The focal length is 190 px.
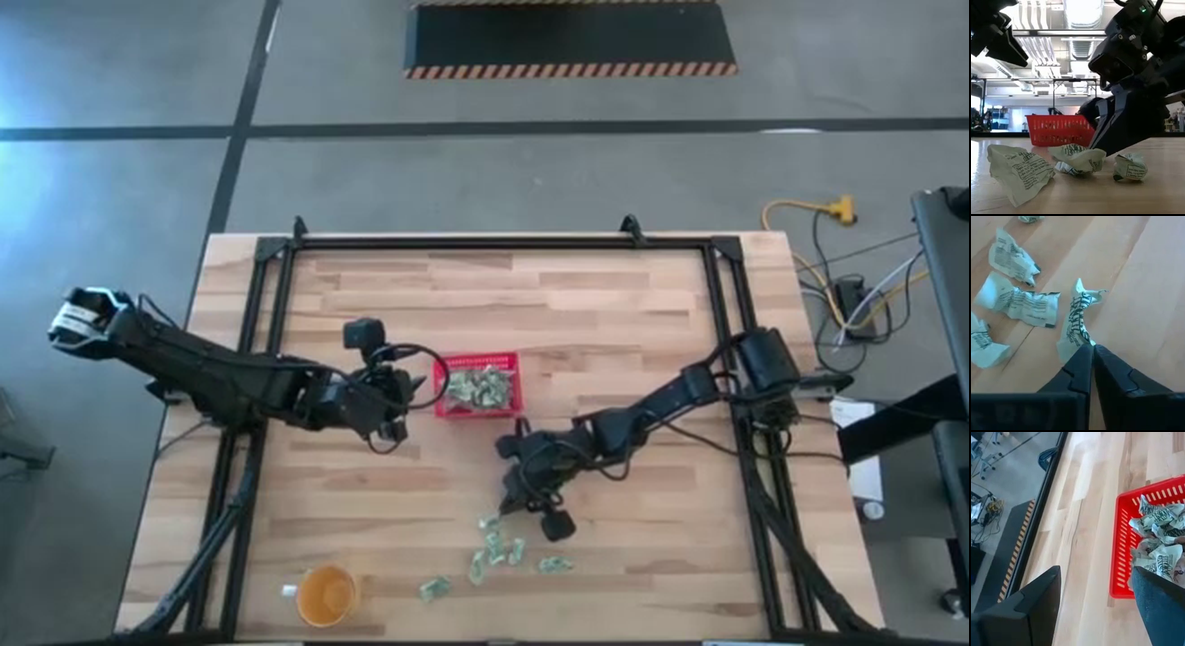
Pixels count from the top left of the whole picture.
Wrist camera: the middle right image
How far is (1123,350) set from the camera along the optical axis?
0.109 meters

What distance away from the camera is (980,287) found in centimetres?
14.5

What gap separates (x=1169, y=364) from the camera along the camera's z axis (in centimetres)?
10.3

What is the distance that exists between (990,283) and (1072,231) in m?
0.085

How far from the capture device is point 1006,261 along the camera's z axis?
144 mm

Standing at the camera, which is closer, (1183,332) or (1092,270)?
(1183,332)

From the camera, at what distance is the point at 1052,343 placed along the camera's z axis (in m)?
0.116

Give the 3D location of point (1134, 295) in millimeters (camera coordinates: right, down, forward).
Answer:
(37, -18, 126)

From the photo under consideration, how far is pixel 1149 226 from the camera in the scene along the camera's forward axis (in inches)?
6.29

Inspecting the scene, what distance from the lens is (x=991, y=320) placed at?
0.425ft

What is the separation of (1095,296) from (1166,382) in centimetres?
6.4

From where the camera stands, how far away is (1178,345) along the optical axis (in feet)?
0.351

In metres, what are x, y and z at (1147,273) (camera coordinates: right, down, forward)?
(0.048, -0.035, 0.135)

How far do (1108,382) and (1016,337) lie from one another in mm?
68

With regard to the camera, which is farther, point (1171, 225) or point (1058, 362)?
point (1171, 225)

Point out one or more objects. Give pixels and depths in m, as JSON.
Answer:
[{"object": "packet", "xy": [1082, 299], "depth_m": 0.119}]

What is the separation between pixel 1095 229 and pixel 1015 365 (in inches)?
5.00

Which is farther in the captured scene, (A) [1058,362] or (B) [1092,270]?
(B) [1092,270]
